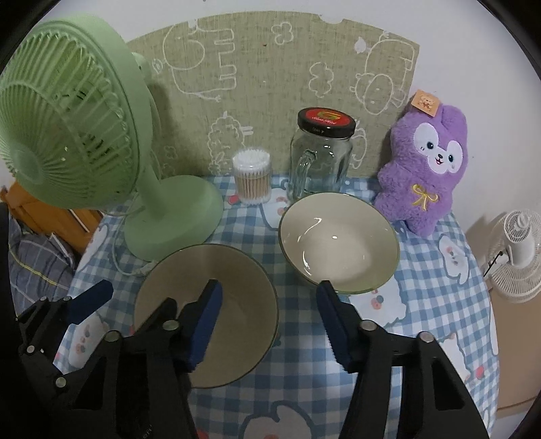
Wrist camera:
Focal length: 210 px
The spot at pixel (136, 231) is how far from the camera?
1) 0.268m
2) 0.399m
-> 1
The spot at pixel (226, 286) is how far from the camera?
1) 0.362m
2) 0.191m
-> 2
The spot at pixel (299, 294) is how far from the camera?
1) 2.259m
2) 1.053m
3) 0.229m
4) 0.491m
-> 3
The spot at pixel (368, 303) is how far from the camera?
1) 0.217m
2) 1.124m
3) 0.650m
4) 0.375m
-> 1
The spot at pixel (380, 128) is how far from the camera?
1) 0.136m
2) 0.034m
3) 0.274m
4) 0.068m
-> 3
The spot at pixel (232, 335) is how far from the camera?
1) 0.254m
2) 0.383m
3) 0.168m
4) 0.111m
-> 3
